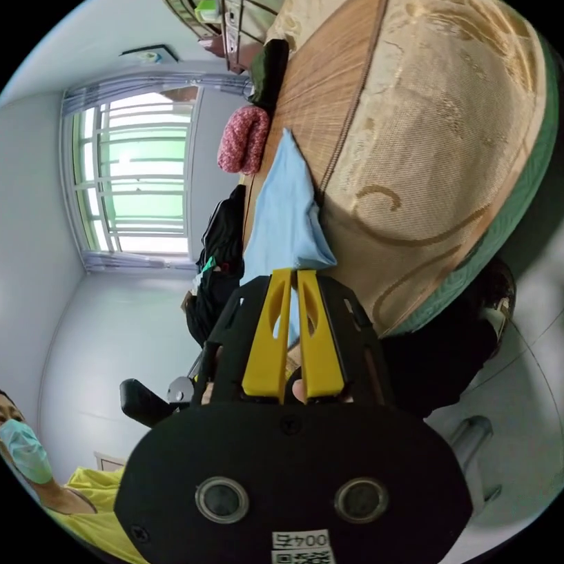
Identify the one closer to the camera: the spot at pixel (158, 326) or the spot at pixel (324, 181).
spot at pixel (324, 181)
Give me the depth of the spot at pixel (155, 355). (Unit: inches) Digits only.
75.0
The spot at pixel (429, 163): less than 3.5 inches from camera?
No.
